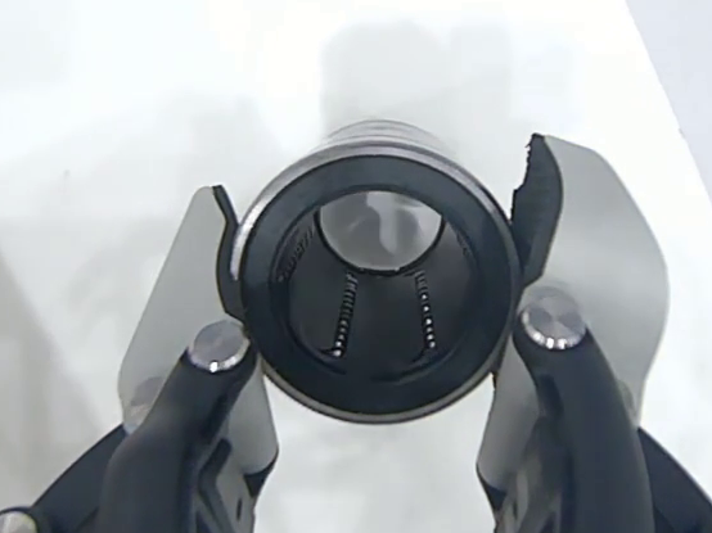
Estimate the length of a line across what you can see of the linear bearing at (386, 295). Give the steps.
Physical size ≈ 4.8 cm
Opposite edges: (290, 167), (462, 396)
Size in the image = √((462 − 290)² + (396 − 167)²) = 286 px
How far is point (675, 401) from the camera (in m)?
0.186
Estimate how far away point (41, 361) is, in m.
0.191
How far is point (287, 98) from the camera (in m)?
0.173
